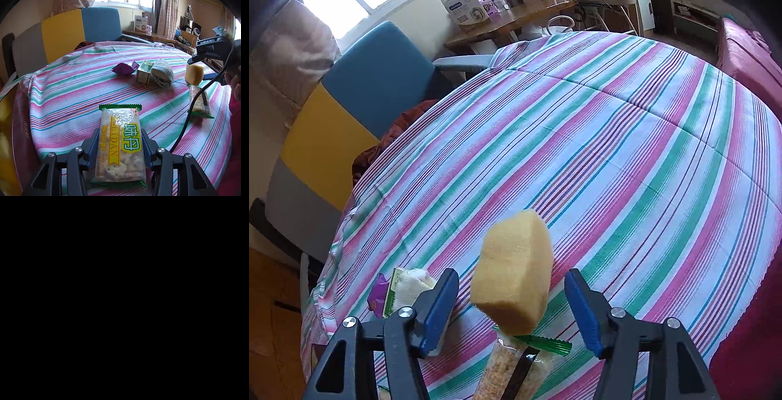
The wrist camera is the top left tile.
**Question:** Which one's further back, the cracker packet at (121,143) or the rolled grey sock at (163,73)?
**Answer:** rolled grey sock

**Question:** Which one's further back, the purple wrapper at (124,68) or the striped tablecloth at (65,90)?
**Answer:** purple wrapper

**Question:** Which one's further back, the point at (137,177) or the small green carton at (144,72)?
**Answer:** small green carton at (144,72)

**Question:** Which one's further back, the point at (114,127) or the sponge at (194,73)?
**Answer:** sponge at (194,73)

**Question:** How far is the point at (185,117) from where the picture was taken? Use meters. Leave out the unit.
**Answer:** 0.143

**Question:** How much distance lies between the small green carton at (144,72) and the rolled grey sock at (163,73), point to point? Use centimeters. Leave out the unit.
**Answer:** 4.0

